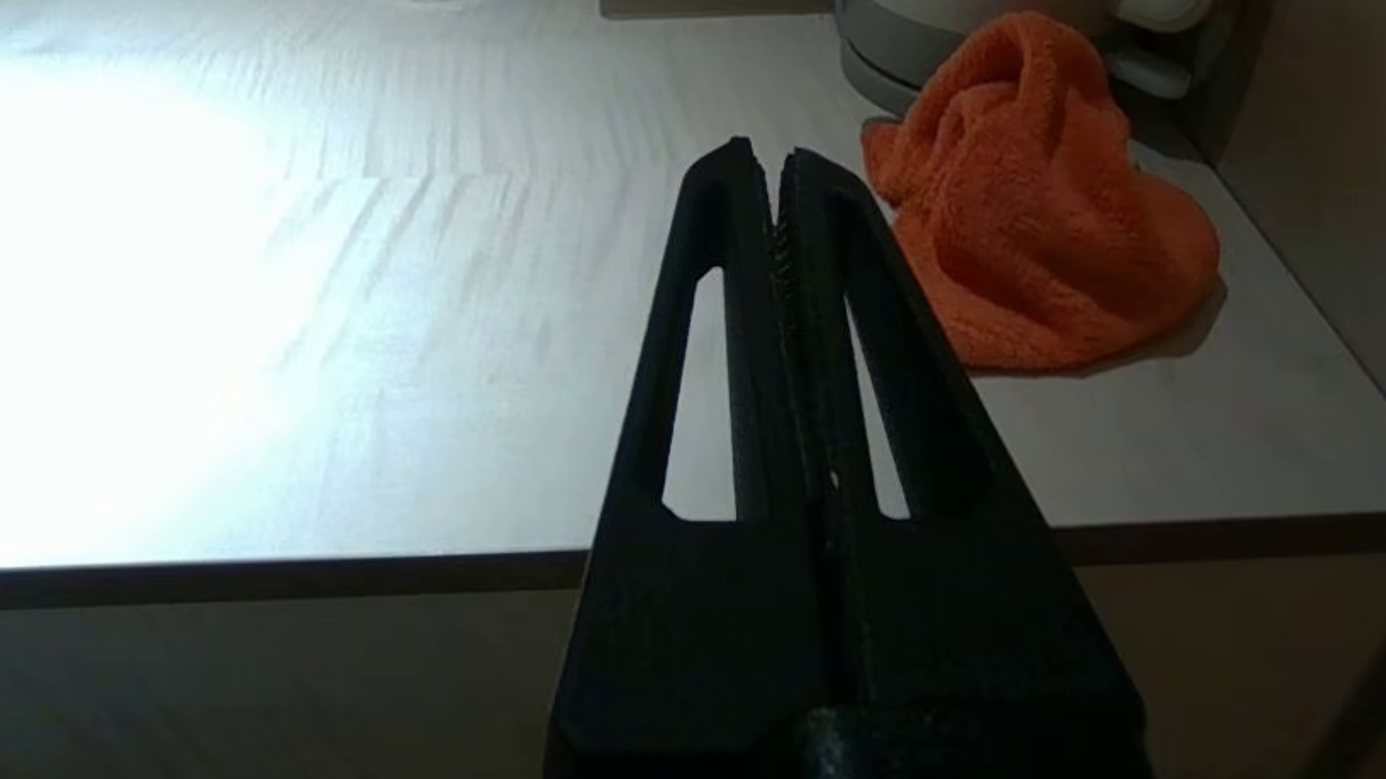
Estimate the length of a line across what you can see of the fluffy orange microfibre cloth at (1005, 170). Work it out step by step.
Physical size ≈ 12.5 cm
Edge pixels: (938, 70), (1125, 351)
Apparent size = √((1125 − 938)² + (351 − 70)²) = 338 px
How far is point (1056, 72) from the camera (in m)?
0.376
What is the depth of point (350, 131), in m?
0.514
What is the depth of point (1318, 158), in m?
0.401
